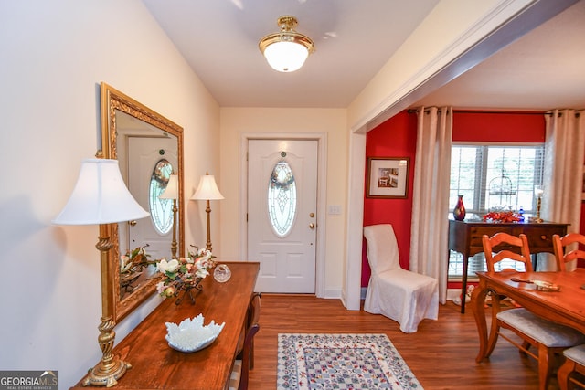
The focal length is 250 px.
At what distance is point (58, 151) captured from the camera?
32.8 inches

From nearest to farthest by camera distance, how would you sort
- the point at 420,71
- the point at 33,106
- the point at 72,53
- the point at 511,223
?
the point at 33,106, the point at 72,53, the point at 420,71, the point at 511,223

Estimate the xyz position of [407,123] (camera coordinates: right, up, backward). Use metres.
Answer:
(1.42, 0.88, -3.11)

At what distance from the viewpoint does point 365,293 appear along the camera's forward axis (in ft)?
10.6

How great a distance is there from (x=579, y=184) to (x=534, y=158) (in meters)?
0.52

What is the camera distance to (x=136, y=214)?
0.80m

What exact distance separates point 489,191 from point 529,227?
626 mm

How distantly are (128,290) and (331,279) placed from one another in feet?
8.15

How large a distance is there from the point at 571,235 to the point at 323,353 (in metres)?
2.56

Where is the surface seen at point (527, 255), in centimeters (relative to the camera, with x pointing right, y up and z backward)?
(214, -55, -228)

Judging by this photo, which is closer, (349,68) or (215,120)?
(349,68)

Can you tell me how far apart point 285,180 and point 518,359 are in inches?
110

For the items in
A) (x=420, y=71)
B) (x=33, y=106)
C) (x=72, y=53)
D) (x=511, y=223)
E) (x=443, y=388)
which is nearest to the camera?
(x=33, y=106)

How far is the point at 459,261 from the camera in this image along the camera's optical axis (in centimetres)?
332

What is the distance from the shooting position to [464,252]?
2.83 m

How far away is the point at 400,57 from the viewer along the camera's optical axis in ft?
5.52

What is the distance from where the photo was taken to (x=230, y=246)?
3.21 metres

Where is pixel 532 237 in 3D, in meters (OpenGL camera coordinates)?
(2.67, -0.48, -2.79)

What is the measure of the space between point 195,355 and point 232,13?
170 cm

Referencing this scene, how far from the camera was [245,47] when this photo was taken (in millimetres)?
1736

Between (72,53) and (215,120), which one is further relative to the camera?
(215,120)

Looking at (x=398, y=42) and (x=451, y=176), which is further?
(x=451, y=176)

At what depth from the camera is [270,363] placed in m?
2.03
